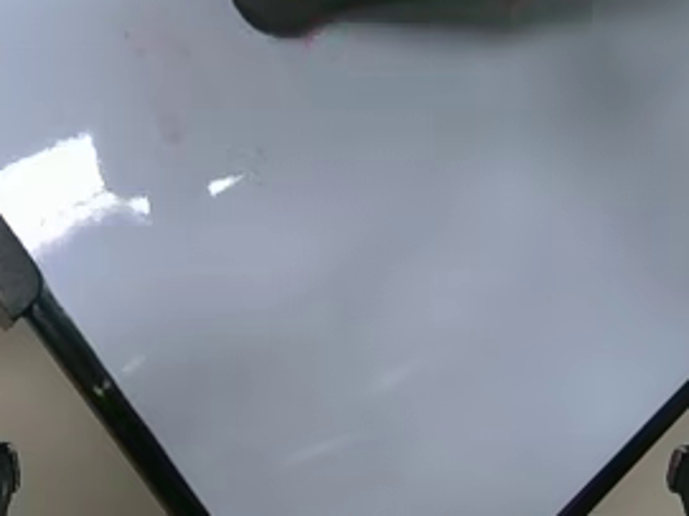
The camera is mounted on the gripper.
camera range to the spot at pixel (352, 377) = 16.9 cm
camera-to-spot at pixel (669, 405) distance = 19.8 cm
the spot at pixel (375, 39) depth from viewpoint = 18.7 cm
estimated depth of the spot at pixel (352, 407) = 16.8 cm
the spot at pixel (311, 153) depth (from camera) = 17.7 cm
